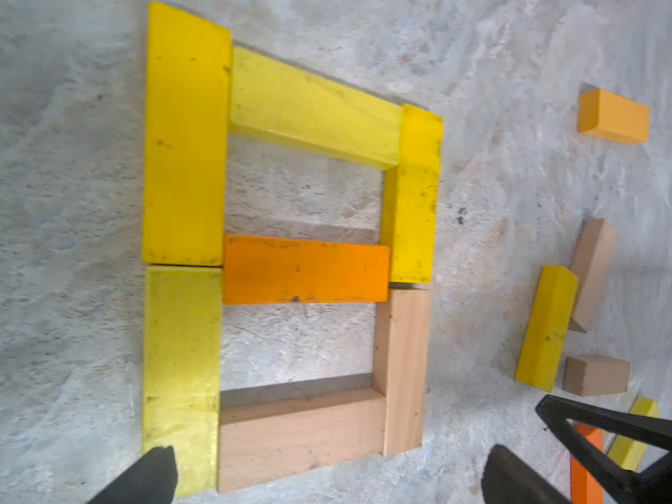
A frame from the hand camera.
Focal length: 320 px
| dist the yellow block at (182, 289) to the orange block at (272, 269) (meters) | 0.04 |
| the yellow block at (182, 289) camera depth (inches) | 5 |
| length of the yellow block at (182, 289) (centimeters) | 9 |
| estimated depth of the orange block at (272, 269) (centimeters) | 14 |
